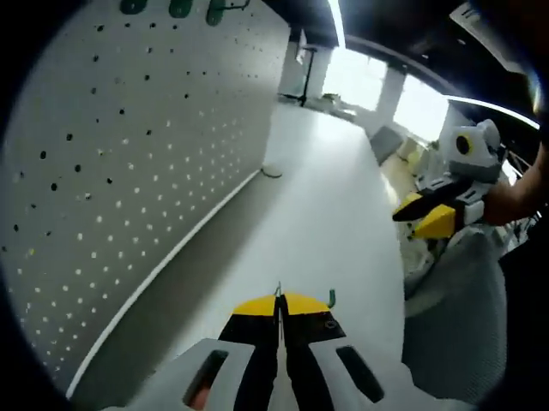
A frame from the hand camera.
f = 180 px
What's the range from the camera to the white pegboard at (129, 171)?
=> About 123 mm.
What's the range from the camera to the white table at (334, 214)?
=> About 378 mm.
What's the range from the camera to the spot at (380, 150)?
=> About 857 mm.
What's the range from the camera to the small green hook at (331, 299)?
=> About 227 mm.
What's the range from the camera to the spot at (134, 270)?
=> About 160 mm.
